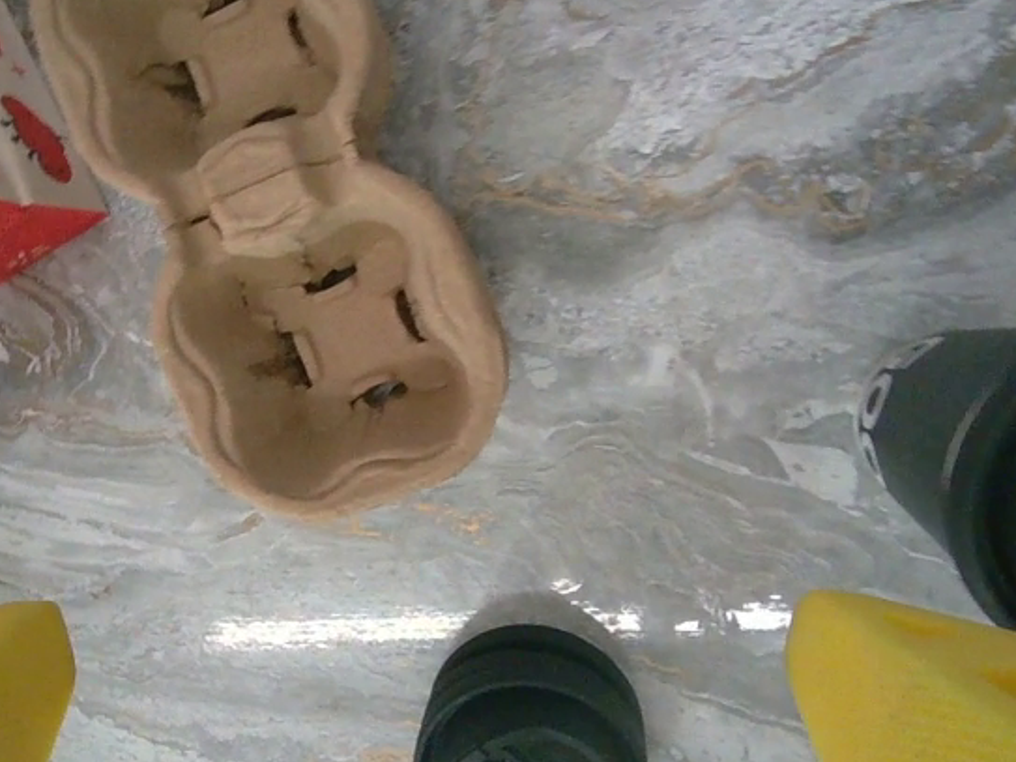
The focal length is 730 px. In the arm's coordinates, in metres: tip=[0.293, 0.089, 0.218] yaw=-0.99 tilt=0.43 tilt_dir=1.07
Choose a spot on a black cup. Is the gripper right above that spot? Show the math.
Black cup: at (936, 424)
Where the gripper would land: (536, 409)
Offset right in the picture ~ 0.108 m
Offset up in the picture ~ 0.008 m (as if seen from straight overhead; perspective puts the point's pixel below the landing spot)
Picture right, in the arm's axes = (cos(yaw), sin(yaw)) = (cos(-0.99), sin(-0.99)) = (0.549, -0.836)
Picture up, in the arm's axes = (-sin(yaw), cos(yaw)) = (0.836, 0.549)
Move = offset right * picture right + offset up * picture up = 0.108 * (0.549, -0.836) + 0.008 * (0.836, 0.549) = (0.066, -0.086) m
Goal = tip + move = (0.293, 0.089) + (0.066, -0.086) = (0.359, 0.003) m
Distance to move = sqrt(0.066**2 + (-0.086)**2) = 0.108 m
Lined up (within 0.02 m)? 0.108 >= 0.02, so no
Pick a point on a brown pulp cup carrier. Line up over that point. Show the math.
Brown pulp cup carrier: at (214, 43)
Where the gripper would land: (536, 409)
Offset right in the picture ~ -0.115 m
Offset up in the picture ~ 0.142 m
Picture right, in the arm's axes = (cos(yaw), sin(yaw)) = (cos(-0.99), sin(-0.99)) = (0.549, -0.836)
Picture up, in the arm's axes = (-sin(yaw), cos(yaw)) = (0.836, 0.549)
Move = offset right * picture right + offset up * picture up = -0.115 * (0.549, -0.836) + 0.142 * (0.836, 0.549) = (0.056, 0.174) m
Goal = tip + move = (0.293, 0.089) + (0.056, 0.174) = (0.349, 0.263) m
Distance to move = sqrt(0.056**2 + 0.174**2) = 0.183 m
Lined up before the move (within 0.02 m)? 0.183 >= 0.02, so no
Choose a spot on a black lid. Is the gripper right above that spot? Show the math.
Black lid: at (534, 719)
Where the gripper would land: (536, 409)
Offset right in the picture ~ 0.000 m
Offset up in the picture ~ -0.105 m
Picture right, in the arm's axes = (cos(yaw), sin(yaw)) = (cos(-0.99), sin(-0.99)) = (0.549, -0.836)
Picture up, in the arm's axes = (-sin(yaw), cos(yaw)) = (0.836, 0.549)
Move = offset right * picture right + offset up * picture up = 0.000 * (0.549, -0.836) + (-0.105) * (0.836, 0.549) = (-0.088, -0.058) m
Goal = tip + move = (0.293, 0.089) + (-0.088, -0.058) = (0.205, 0.031) m
Distance to move = sqrt((-0.088)**2 + (-0.058)**2) = 0.105 m
Lined up (within 0.02 m)? 0.105 >= 0.02, so no
